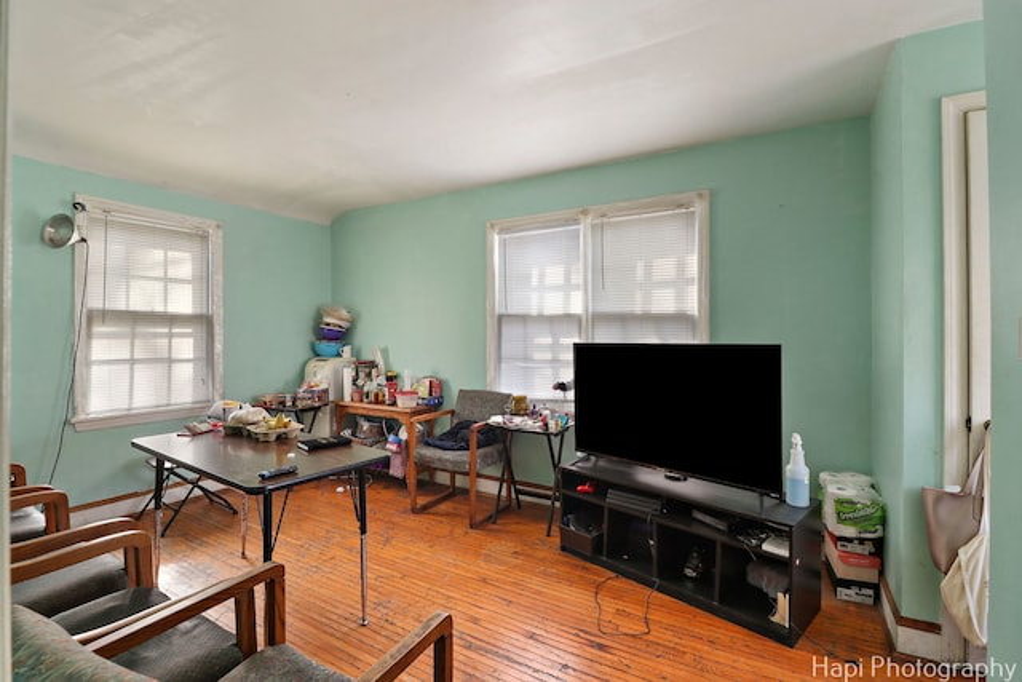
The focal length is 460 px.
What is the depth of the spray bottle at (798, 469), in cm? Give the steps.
Opposite edges: (797, 432), (797, 507)
Real size across the view ≈ 36.6 cm
Size in the image = 507 − 432 = 75 px
Distance = focal length × real size ÷ size in the image = 460 × 36.6 ÷ 75 = 224.5 cm
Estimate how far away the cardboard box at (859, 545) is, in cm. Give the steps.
Opposite edges: (831, 542), (883, 546)
Real size across the view ≈ 26.8 cm
Size in the image = √((883 − 831)² + (546 − 542)²) = 52 px
Distance = focal length × real size ÷ size in the image = 460 × 26.8 ÷ 52 = 237.1 cm
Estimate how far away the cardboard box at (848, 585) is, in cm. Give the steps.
Opposite edges: (827, 575), (879, 598)
Real size across the view ≈ 29.6 cm
Size in the image = √((879 − 827)² + (598 − 575)²) = 57 px
Distance = focal length × real size ÷ size in the image = 460 × 29.6 ÷ 57 = 238.9 cm
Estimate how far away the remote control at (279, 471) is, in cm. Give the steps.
Opposite edges: (258, 477), (297, 468)
Real size across the view ≈ 17.4 cm
Size in the image = √((297 − 258)² + (477 − 468)²) = 40 px
Distance = focal length × real size ÷ size in the image = 460 × 17.4 ÷ 40 = 200.1 cm
